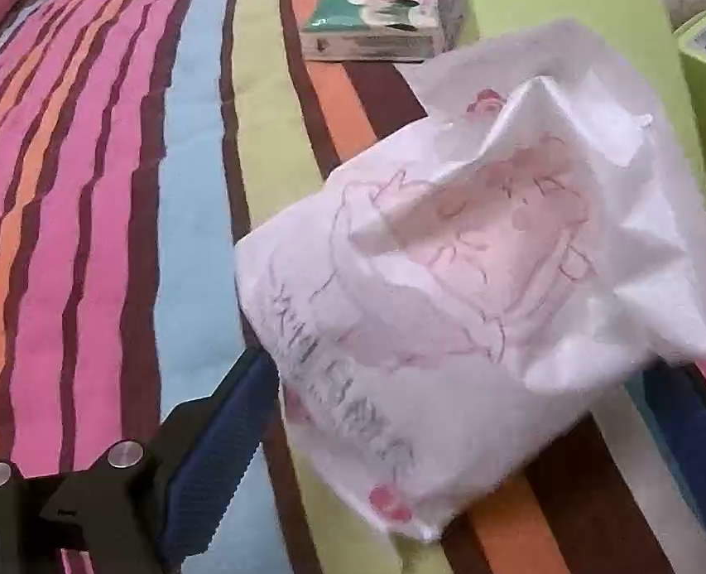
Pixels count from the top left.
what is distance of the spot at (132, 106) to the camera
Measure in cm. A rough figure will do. 25 cm
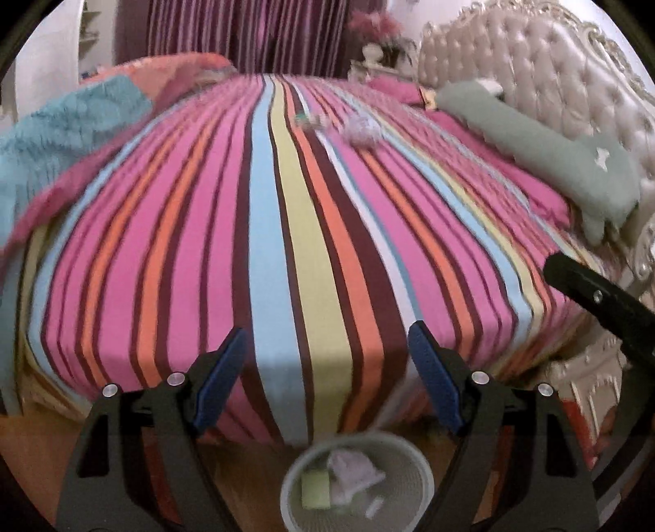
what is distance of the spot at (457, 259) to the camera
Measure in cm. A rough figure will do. 25 cm
